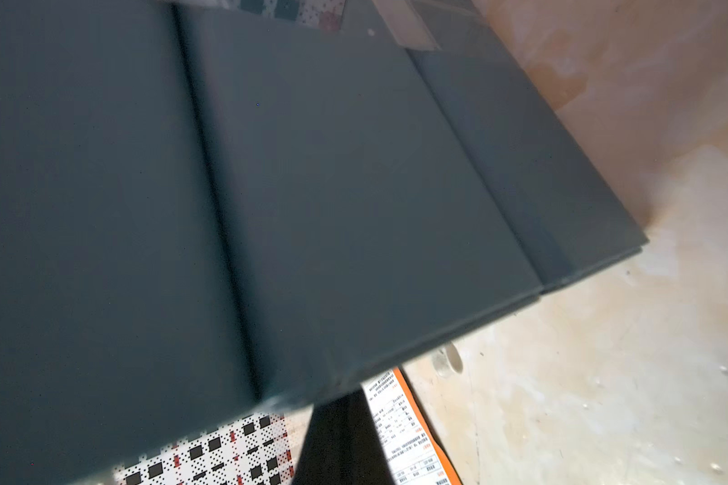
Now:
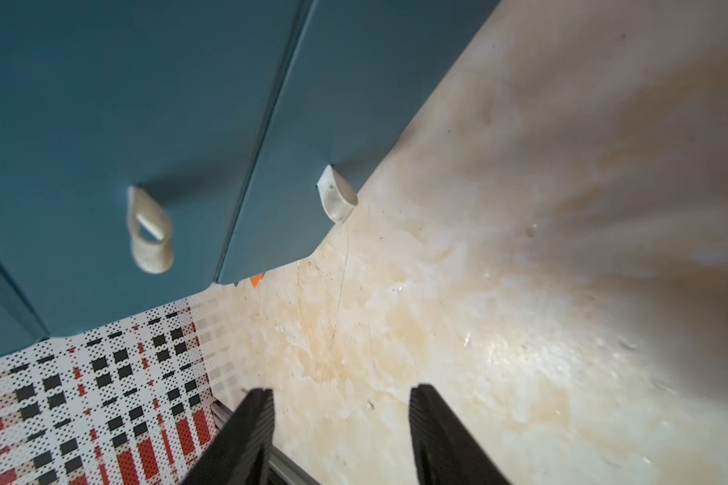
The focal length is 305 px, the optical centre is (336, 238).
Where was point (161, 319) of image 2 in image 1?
[258, 446]
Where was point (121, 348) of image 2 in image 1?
[222, 480]
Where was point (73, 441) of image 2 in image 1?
out of view
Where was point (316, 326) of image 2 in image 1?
out of view
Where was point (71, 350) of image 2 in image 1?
[179, 484]
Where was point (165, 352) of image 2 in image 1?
out of view
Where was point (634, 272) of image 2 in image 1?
out of view
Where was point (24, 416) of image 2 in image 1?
out of view
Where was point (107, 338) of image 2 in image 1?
[210, 469]
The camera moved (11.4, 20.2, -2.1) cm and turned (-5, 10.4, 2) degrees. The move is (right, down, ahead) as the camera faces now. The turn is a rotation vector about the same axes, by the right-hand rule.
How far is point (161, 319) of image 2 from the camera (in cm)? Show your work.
Match in image 1: (258, 446)
Lens distortion: small, but non-square pixels can throw off triangulation
Estimated depth ≈ 66.8 cm
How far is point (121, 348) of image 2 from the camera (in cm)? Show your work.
Match in image 1: (222, 480)
Lens distortion: small, but non-square pixels can throw off triangulation
Estimated depth ≈ 61.8 cm
